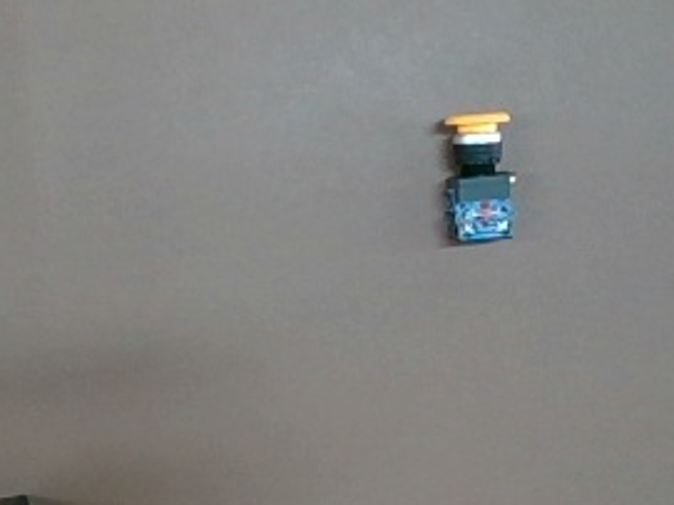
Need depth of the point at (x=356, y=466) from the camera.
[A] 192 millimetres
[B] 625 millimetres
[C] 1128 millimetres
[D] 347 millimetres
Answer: [B]
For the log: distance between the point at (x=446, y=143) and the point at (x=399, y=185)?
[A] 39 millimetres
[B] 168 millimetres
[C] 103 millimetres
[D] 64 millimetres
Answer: [A]
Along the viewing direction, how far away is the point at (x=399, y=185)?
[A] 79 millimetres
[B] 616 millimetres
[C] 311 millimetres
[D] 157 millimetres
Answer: [B]
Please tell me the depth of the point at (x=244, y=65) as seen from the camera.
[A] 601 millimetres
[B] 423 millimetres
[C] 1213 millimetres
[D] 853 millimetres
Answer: [A]
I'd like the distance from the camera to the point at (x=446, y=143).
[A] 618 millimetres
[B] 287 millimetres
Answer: [A]
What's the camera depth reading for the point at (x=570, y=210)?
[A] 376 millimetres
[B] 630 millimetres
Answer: [B]
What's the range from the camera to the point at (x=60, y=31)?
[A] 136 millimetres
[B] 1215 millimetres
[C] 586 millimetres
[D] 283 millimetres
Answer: [C]
